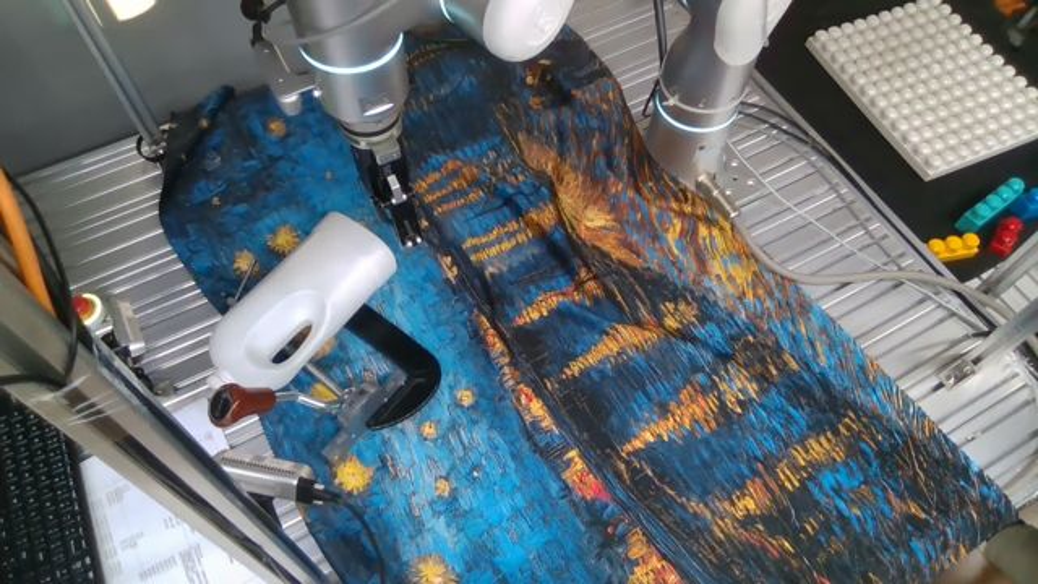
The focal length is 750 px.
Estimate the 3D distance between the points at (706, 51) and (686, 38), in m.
0.036
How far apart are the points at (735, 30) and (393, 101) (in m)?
0.451
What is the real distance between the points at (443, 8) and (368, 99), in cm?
12.0
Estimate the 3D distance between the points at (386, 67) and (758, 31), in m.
0.507
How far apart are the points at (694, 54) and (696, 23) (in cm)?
4.5
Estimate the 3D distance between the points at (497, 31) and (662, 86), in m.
0.508
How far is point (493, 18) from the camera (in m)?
0.644
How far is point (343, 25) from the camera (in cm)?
66.1
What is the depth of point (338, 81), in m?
0.730
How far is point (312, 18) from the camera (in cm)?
65.8
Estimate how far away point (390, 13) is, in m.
0.687
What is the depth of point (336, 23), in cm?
65.9
